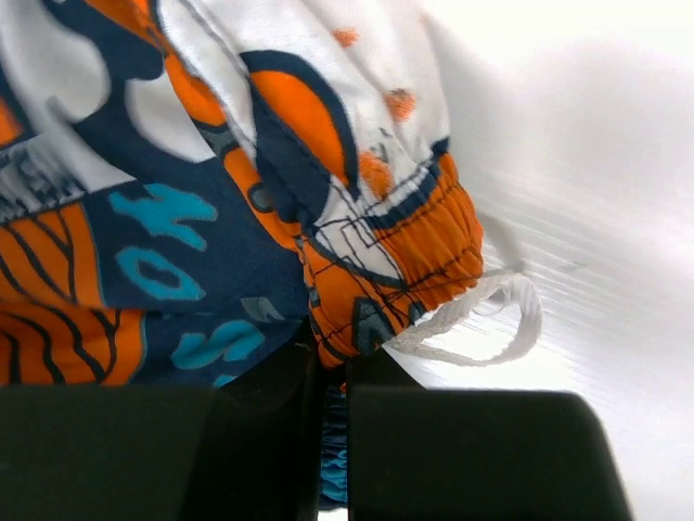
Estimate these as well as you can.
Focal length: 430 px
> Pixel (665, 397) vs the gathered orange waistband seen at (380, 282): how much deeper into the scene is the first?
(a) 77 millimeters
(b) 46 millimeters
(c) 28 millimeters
b
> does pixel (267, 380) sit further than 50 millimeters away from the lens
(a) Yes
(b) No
a
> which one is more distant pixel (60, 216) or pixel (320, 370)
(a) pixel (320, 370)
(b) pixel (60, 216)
b
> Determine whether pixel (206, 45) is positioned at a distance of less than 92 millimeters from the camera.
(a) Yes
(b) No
b
